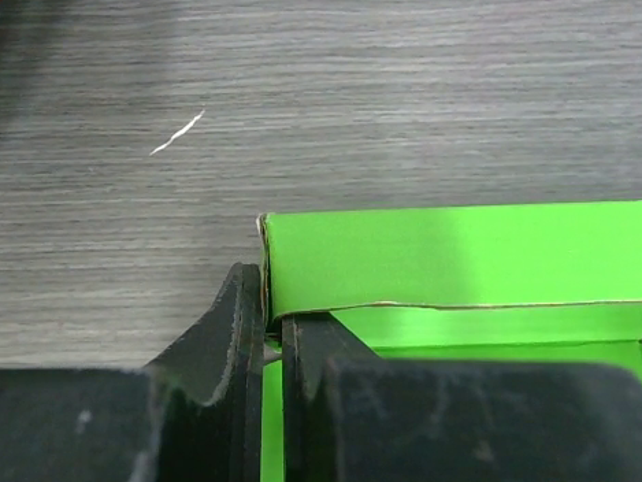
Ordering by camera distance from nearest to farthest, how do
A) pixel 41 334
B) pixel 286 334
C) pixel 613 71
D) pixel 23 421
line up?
pixel 23 421, pixel 286 334, pixel 41 334, pixel 613 71

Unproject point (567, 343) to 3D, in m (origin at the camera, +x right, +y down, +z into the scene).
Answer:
(0.082, 0.034, 0.187)

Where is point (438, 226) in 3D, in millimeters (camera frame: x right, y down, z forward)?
(24, -3, 112)

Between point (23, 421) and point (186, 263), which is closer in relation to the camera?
point (23, 421)

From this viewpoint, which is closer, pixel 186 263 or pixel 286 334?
pixel 286 334

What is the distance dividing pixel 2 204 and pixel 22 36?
2.77 inches

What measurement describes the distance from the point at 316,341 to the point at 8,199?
0.16 meters

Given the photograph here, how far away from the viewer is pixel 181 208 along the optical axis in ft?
0.64

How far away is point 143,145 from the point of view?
0.20 m

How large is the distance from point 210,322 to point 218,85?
0.13 metres

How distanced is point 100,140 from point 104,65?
0.03m

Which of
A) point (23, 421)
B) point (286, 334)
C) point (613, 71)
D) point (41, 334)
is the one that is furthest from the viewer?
point (613, 71)

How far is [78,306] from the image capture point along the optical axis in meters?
0.19

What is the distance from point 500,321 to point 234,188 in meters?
0.10

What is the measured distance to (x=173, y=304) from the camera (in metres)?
0.19

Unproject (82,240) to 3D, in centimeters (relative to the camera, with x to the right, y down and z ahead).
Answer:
(-8.8, 0.0, 19.2)

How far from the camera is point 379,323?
18.0cm

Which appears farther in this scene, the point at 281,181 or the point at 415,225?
the point at 281,181

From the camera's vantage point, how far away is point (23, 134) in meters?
0.20

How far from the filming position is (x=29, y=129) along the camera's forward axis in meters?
0.20

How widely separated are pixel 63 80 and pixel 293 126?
0.09 meters

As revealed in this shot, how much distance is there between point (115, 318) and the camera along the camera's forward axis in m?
0.19

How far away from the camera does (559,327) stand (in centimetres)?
18.6
